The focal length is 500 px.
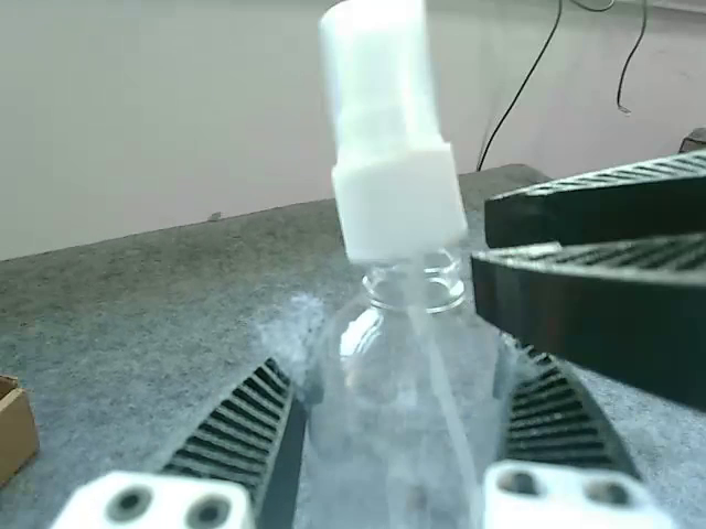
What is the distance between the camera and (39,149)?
0.389 meters

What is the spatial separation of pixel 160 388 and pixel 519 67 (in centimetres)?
60.2

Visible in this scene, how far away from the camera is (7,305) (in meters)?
0.354

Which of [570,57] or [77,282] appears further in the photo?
[570,57]

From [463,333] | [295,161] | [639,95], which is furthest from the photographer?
[639,95]

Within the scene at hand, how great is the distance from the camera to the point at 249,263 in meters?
0.431

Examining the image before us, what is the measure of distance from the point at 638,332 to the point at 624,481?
2.8 cm

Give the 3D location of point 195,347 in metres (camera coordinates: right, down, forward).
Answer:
(-0.104, 0.056, 0.331)

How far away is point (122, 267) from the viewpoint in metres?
0.409

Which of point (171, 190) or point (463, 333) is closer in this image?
point (463, 333)

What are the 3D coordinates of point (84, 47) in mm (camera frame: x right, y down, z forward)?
(-203, -164, 379)

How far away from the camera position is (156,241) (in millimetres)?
450

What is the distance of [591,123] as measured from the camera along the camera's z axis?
81.6 cm

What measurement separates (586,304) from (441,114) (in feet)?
1.946

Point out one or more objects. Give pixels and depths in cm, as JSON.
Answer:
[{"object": "bottle", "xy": [386, 429], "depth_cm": 10.8}]

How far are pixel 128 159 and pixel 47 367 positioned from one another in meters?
0.198

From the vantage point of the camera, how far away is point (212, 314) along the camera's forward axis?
0.365 metres

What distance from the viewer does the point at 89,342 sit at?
328mm
